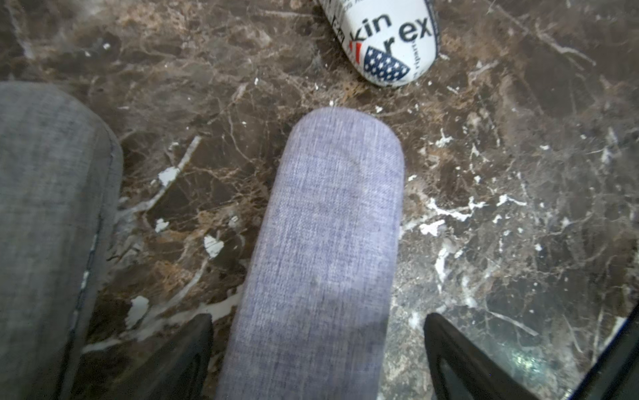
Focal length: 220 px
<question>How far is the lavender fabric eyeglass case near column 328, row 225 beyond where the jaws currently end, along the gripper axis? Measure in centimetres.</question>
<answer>The gripper's remaining advance to be level with the lavender fabric eyeglass case near column 328, row 225 is 1.4 cm.</answer>
